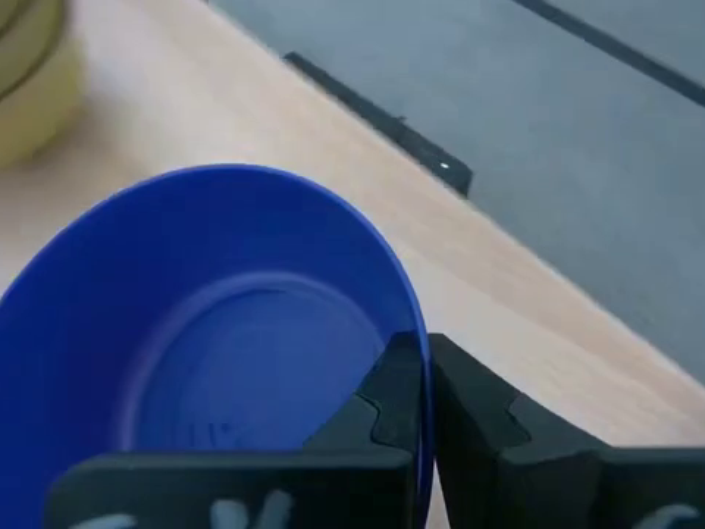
**Question:** What's nearer the camera in this picture, the surface at column 201, row 52 or the surface at column 0, row 163?
**Answer:** The surface at column 0, row 163.

**Question:** Which is farther from the spot the photo was taken from, the surface at column 494, row 90 or the surface at column 671, row 256?
**Answer:** The surface at column 494, row 90.

**Question:** Tell me the distance from the viewpoint to the surface at column 661, row 191. Roughly is fine.
**Answer:** 1108 millimeters.

**Question:** Which sits in front relative to the camera, the surface at column 196, row 387 or the surface at column 273, row 143?
**Answer:** The surface at column 196, row 387.

**Question:** For the log: distance between the surface at column 273, row 143 and the surface at column 671, row 256? Roughly is fine.
**Answer:** 1110 millimeters.

